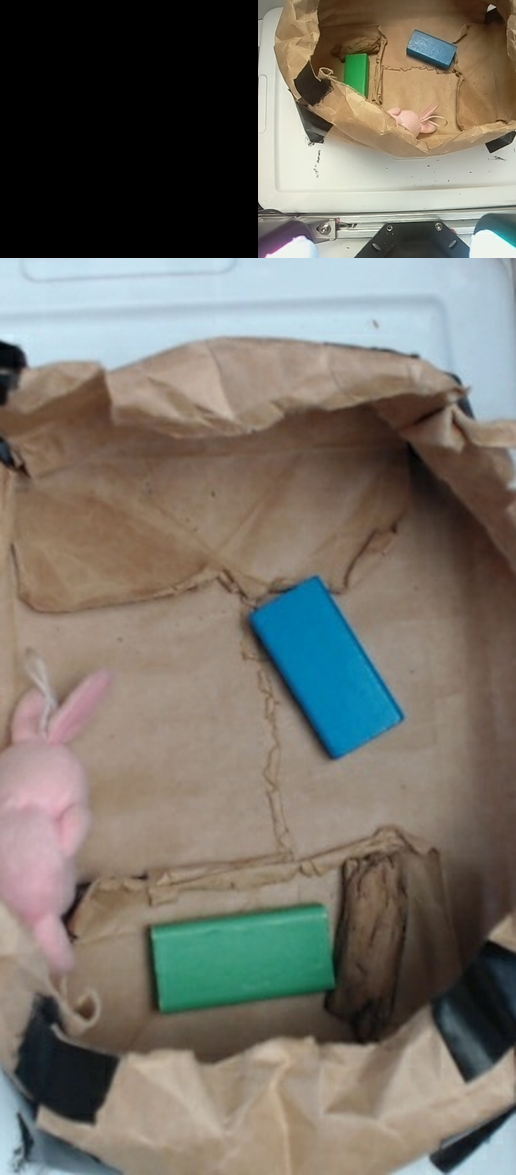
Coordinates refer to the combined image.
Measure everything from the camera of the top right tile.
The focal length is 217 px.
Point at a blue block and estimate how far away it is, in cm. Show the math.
Pixel: (431, 48)
Edges: (408, 41), (452, 59)
Apparent size = √((452 − 408)² + (59 − 41)²) = 48 px
Actual size ≈ 6.3 cm
Distance from the camera = focal length × actual size ÷ apparent size = 217 × 6.3 ÷ 48 = 28.5 cm
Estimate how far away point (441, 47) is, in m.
0.280
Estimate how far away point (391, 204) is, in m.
0.284
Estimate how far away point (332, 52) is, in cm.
29.3
